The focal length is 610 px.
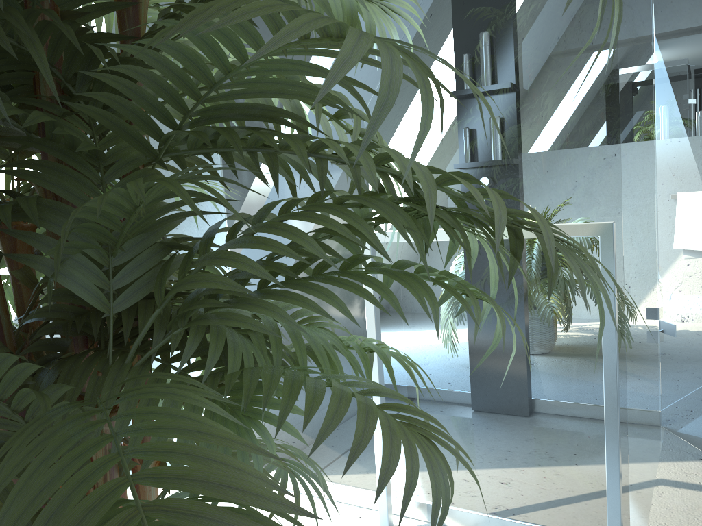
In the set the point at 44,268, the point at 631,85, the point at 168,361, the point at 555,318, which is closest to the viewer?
the point at 44,268

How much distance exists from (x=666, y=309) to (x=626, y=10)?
1123 mm

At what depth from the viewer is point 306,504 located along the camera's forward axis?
1.93 metres

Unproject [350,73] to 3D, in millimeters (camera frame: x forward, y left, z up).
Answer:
(1736, 1, 541)

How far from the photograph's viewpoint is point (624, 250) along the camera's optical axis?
2.35 meters

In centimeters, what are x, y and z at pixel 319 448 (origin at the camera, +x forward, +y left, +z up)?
(195, 10, -60)

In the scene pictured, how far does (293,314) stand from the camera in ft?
2.08

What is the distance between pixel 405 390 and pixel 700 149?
4.16ft

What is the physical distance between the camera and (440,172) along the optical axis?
1.64 ft

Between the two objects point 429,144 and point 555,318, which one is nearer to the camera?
point 555,318

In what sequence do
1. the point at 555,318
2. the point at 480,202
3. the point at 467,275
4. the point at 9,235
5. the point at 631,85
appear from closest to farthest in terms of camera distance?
the point at 480,202, the point at 9,235, the point at 555,318, the point at 467,275, the point at 631,85

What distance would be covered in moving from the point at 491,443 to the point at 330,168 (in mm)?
903

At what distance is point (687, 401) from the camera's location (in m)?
2.18

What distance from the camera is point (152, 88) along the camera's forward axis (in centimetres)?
47

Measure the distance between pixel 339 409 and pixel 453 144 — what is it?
4.19 feet

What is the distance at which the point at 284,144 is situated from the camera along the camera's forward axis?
54 centimetres

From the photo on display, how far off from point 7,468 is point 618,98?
1.41 metres

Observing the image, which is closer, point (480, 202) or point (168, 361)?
point (480, 202)

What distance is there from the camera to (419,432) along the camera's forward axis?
1.43ft

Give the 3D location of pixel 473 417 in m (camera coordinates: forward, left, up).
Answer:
(1.67, -0.34, -0.42)

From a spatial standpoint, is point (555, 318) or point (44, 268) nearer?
point (44, 268)

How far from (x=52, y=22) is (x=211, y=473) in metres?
0.37

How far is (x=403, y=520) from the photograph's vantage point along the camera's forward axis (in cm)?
180
